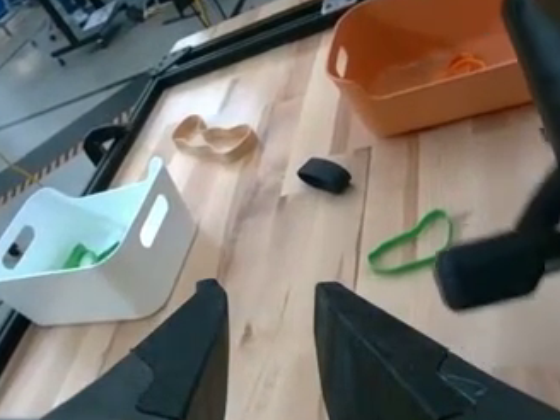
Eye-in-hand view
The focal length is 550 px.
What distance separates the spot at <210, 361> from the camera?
That's 3.0 in.
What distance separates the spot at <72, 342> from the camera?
That's 20.1 in.
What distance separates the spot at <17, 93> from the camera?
That's 183.3 in.
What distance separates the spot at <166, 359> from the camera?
That's 2.8 in.
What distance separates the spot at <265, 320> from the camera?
That's 16.8 in.
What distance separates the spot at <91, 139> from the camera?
That's 30.8 in.
